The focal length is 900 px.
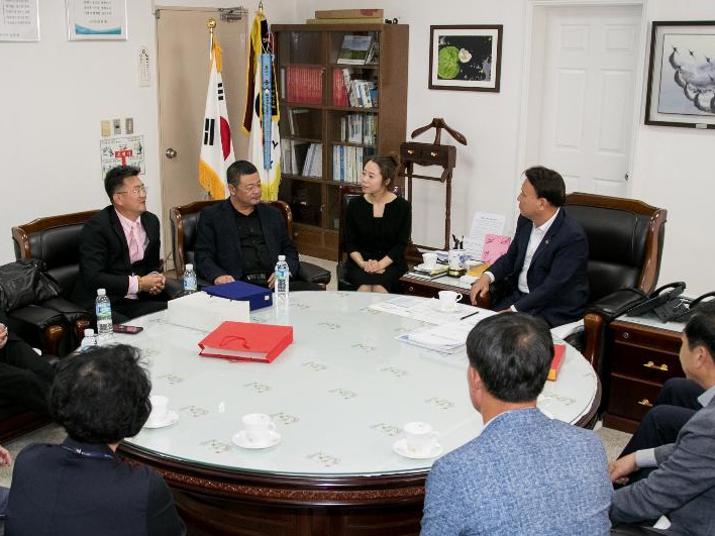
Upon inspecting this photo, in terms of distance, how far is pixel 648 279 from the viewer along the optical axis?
456 centimetres

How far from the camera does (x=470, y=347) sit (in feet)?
6.51

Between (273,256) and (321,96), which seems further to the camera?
(321,96)

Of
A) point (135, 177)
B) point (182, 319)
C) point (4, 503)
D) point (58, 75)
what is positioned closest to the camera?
point (4, 503)

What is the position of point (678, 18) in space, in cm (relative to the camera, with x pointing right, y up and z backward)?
(206, 160, -604)

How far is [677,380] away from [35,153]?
455 cm

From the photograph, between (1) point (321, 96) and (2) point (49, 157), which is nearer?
(2) point (49, 157)

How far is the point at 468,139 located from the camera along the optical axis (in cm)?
719

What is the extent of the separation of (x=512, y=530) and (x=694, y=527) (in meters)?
0.94

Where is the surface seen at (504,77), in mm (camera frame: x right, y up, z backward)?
(1091, 1424, -6895)

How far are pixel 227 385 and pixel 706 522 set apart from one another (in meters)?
1.59

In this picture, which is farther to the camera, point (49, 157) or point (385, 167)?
point (49, 157)

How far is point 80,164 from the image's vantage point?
6.51 meters

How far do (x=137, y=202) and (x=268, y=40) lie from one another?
10.4 feet

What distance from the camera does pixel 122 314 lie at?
14.9 ft

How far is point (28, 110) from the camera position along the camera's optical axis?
6124 mm

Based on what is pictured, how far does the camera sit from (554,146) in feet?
22.7

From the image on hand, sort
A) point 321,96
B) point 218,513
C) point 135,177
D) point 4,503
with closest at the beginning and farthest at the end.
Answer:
point 4,503 < point 218,513 < point 135,177 < point 321,96

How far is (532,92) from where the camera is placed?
6851 millimetres

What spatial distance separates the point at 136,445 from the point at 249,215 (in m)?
2.45

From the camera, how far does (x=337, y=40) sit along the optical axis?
7.55 metres

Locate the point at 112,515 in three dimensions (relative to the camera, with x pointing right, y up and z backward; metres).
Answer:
(-0.50, -0.51, -1.80)

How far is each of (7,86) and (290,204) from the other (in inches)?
113
